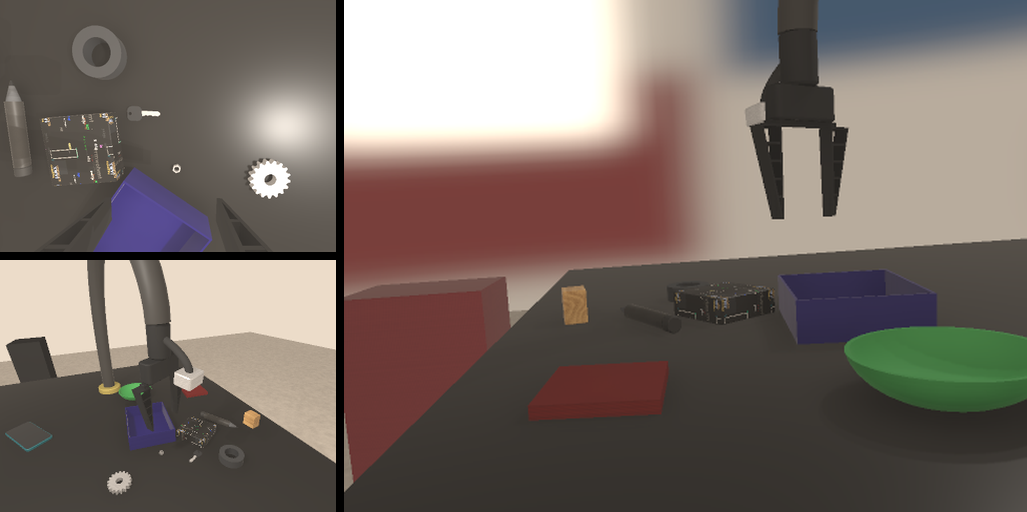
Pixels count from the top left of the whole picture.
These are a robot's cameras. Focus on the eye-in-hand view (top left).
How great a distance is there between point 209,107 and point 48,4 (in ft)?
0.757

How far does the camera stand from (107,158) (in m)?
0.205

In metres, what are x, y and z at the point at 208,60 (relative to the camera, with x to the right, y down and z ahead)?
(0.050, -0.080, 0.204)

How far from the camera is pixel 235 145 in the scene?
215 mm

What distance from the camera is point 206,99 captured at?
8.29 inches

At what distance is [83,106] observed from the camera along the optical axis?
0.748 feet

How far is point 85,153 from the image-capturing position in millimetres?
207

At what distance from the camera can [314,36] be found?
188 mm

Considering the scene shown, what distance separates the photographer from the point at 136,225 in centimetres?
24.1

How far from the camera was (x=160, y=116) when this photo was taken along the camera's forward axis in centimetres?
22.0

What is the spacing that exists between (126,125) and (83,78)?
8.0 centimetres

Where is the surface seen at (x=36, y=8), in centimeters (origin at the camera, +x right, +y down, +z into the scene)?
(-15.7, -14.1, 21.7)

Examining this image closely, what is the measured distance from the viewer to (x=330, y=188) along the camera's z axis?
21.0 cm

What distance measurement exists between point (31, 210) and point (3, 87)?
0.172m

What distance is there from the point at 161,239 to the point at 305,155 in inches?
8.88

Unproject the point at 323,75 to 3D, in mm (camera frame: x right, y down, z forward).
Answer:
(189, -61, 193)

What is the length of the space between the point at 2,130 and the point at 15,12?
5.92 inches
